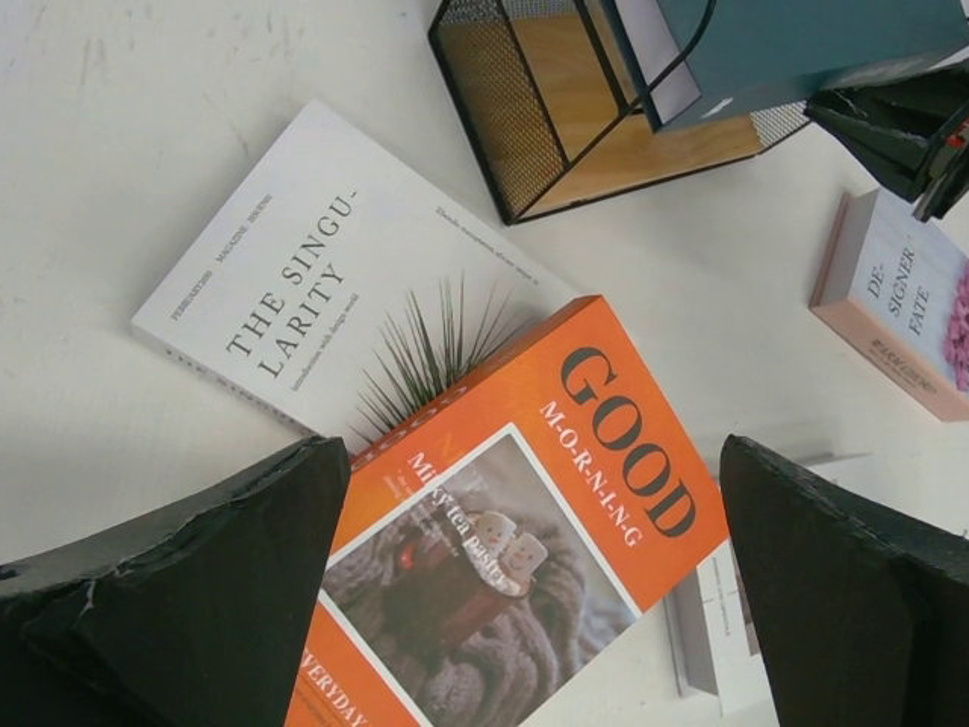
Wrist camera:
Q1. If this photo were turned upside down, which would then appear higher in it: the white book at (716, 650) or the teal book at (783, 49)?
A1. the white book

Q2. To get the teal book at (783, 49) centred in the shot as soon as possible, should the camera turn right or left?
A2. right

